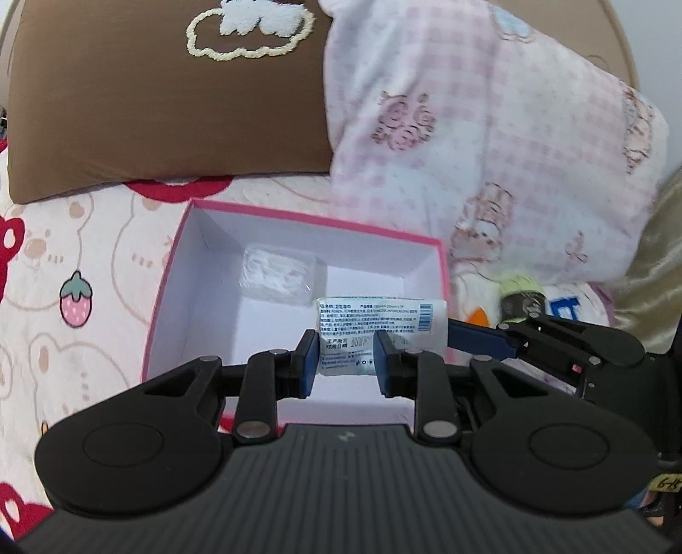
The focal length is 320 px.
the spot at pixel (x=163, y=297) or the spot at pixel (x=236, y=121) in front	the spot at pixel (x=163, y=297)
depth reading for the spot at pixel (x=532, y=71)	27.4 cm
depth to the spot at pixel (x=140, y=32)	22.8 cm
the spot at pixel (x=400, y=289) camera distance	41.2 cm
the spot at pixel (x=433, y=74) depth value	27.1 cm
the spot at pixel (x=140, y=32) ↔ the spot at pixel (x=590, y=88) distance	56.3 cm
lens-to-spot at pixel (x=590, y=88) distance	27.9 cm
